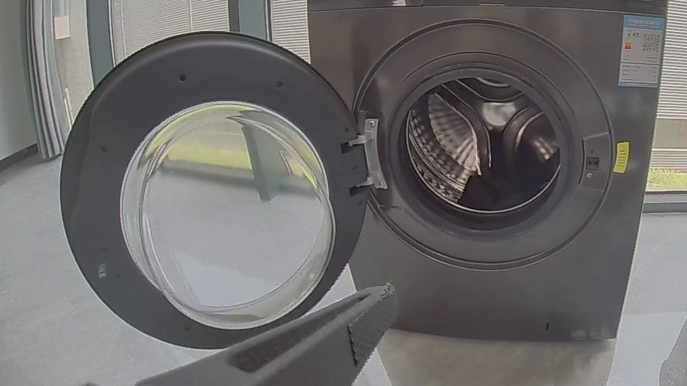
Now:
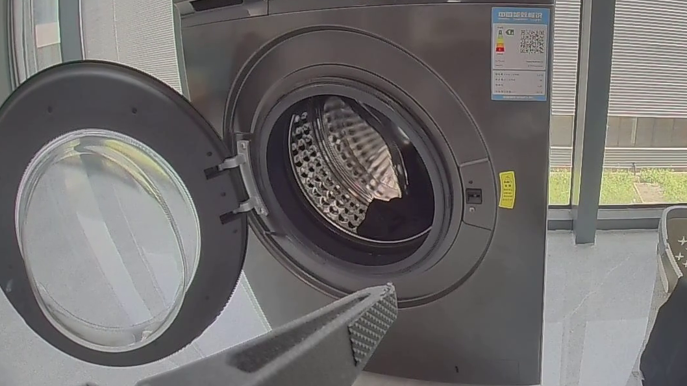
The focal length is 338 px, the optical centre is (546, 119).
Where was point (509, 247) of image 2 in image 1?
[614, 207]
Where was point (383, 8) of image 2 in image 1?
[536, 9]
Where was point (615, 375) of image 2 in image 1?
[676, 333]
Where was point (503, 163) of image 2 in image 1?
[621, 136]
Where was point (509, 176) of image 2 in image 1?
[625, 146]
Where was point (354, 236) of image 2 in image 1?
[460, 207]
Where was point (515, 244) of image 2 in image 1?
[619, 207]
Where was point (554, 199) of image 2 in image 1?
hidden
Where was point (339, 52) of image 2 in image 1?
[490, 43]
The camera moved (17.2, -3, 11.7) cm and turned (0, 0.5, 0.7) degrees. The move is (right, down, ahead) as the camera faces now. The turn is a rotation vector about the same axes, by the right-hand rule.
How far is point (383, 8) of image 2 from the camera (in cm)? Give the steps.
In image 1: (536, 9)
Lens distortion: too large to triangulate
Depth by eye: about 36.9 cm
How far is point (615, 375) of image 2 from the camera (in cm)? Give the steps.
In image 1: (676, 333)
Lens distortion: too large to triangulate
Depth by eye: about 61.5 cm
